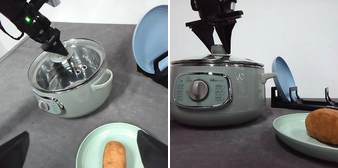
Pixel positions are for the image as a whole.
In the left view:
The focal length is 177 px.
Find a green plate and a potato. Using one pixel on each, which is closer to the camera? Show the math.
Green plate: at (87, 158), depth ~ 45.3 cm
Potato: at (114, 160), depth ~ 38.6 cm
Compare the depths: 38.6 < 45.3
Closer: potato
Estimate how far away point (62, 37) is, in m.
0.934
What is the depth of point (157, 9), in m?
0.507
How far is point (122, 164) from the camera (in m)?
0.382
